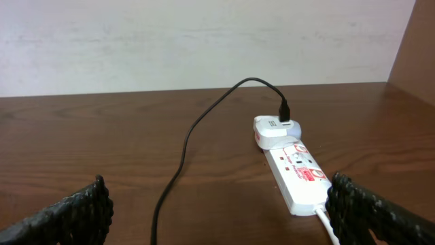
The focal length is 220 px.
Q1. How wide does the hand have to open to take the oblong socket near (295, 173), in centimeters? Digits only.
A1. 6.6

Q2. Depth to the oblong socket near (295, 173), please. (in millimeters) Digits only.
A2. 300

